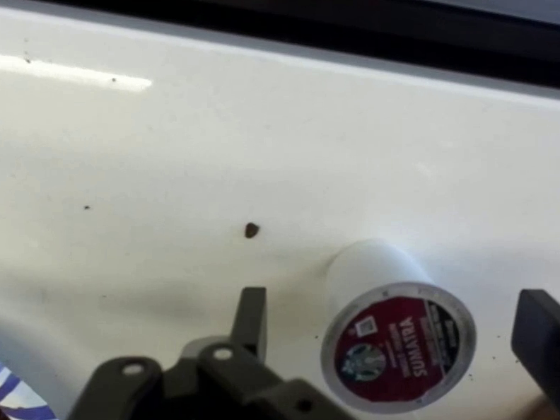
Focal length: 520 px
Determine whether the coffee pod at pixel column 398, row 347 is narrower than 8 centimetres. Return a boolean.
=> true
